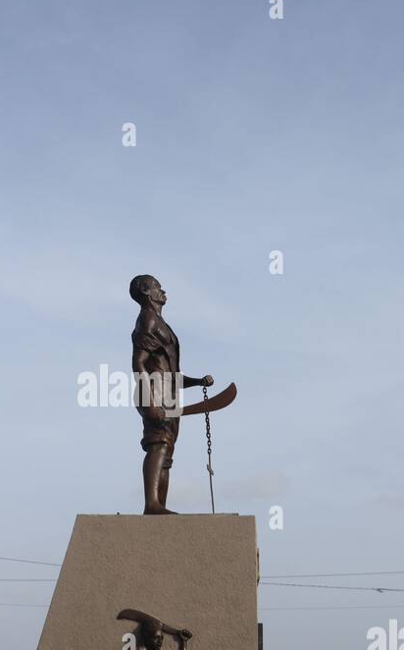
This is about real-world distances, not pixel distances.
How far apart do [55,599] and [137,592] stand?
85 centimetres

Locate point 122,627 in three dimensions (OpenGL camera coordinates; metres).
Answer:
(-0.79, -3.02, -9.28)

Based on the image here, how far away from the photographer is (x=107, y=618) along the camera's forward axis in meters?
9.33

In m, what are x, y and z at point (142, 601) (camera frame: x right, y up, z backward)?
(-0.59, -2.80, -9.45)

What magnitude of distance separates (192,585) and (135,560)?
0.64m

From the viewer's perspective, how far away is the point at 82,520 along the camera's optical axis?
391 inches

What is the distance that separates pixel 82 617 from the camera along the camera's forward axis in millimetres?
9375

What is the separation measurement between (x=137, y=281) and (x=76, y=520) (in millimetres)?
2963

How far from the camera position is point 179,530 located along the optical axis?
32.4 feet

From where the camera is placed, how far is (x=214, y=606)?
31.2 ft

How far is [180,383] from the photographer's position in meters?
11.1

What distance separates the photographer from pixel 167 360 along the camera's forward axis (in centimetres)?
1100

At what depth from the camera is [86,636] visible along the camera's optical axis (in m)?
9.27

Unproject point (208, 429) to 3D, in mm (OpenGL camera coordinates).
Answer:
(74, -1256, -11422)

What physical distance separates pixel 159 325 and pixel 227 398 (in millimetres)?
1211

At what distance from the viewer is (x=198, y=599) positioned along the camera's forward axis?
375 inches
